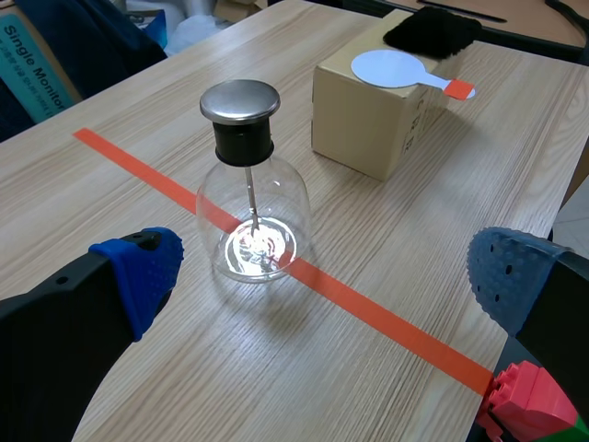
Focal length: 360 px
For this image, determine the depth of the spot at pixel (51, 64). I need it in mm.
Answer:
Its depth is about 517mm.
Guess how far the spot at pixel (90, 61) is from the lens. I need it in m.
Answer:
I'd say 0.537m.
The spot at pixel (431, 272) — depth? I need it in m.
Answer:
Maybe 0.317m.
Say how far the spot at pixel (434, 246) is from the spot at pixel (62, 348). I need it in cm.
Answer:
I get 31.6cm.
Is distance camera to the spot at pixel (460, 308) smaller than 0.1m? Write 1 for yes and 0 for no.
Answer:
0
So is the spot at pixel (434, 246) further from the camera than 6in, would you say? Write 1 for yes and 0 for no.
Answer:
1
